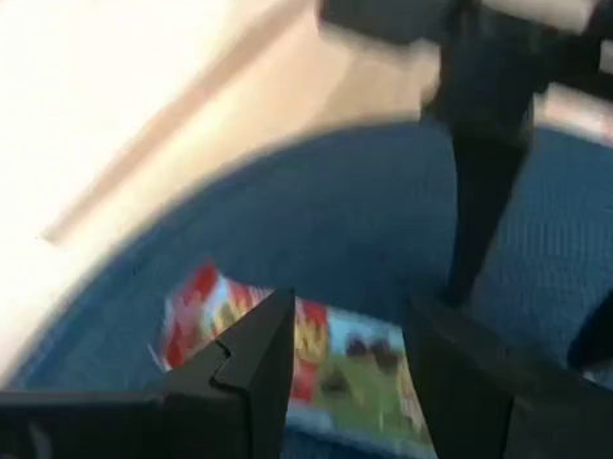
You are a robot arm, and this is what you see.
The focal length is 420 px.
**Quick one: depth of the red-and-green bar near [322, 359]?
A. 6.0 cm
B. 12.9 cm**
B

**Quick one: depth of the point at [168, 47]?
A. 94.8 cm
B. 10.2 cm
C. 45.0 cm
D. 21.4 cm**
D

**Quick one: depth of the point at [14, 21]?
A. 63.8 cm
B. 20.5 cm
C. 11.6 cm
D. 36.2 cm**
B

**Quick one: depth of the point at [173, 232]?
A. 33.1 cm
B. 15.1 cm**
B

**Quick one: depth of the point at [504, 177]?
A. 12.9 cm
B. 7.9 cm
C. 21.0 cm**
A

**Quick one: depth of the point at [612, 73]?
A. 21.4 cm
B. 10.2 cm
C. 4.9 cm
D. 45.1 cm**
B

